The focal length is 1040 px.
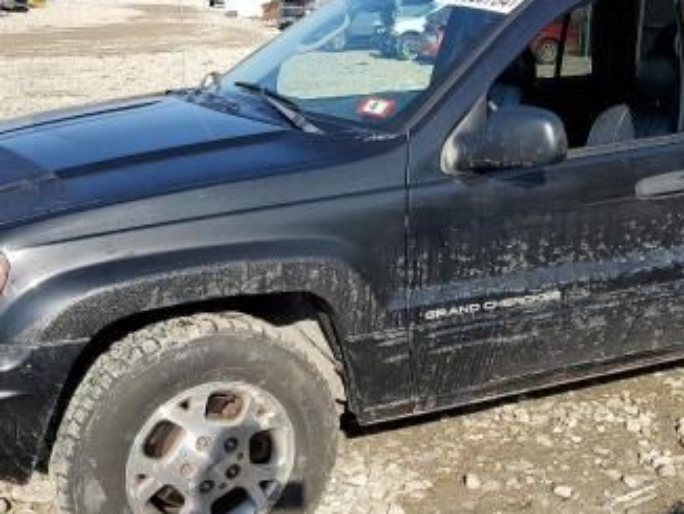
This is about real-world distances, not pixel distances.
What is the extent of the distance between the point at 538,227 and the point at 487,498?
1.07 m

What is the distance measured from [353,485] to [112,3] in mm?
75833

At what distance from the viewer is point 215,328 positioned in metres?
3.23

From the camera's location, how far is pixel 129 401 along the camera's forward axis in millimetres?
3132

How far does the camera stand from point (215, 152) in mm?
3371

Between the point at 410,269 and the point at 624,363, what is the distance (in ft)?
3.53

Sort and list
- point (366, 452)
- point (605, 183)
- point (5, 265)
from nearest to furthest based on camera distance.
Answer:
point (5, 265)
point (605, 183)
point (366, 452)

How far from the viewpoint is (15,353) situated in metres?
3.00

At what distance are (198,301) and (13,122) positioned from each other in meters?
1.45

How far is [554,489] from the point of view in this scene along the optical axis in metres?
3.89

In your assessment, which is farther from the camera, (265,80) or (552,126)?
(265,80)

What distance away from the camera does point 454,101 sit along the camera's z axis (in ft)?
11.2

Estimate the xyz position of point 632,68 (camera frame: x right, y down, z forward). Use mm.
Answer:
(1213, -790, 4247)

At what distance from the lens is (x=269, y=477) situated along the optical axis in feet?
11.1

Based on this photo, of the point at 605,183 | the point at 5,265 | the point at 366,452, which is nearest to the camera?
the point at 5,265

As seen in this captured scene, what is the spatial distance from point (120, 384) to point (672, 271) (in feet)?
6.63

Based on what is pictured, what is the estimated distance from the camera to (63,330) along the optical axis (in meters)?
3.01

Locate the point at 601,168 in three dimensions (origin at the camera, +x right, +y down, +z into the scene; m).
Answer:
(0.91, -0.31, 3.59)

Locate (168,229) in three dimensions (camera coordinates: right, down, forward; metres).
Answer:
(-0.50, -0.08, 3.08)

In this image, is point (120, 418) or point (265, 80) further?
point (265, 80)

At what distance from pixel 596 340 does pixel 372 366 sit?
91 cm

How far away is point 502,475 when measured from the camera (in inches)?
158
